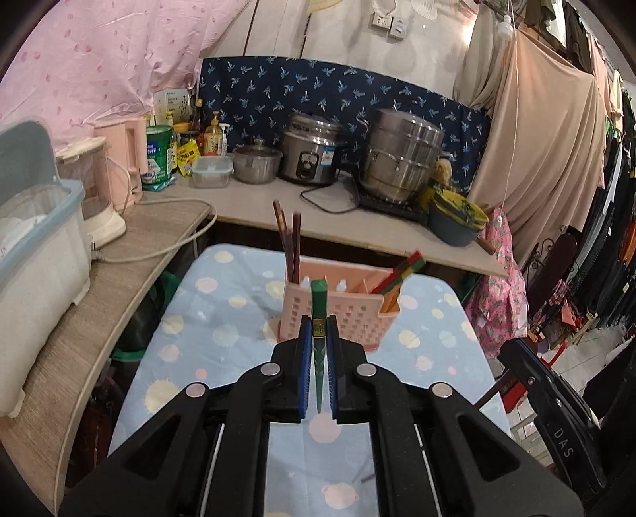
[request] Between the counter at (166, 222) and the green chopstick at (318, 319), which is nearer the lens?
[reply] The green chopstick
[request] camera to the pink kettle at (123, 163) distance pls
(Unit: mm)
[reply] About 438 mm
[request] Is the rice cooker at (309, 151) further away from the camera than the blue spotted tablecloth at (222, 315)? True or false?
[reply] True
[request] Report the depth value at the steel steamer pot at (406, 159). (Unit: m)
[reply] About 0.723 m
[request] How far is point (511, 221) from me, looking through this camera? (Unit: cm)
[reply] About 105.5 cm
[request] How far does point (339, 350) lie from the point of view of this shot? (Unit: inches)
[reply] About 3.5 in
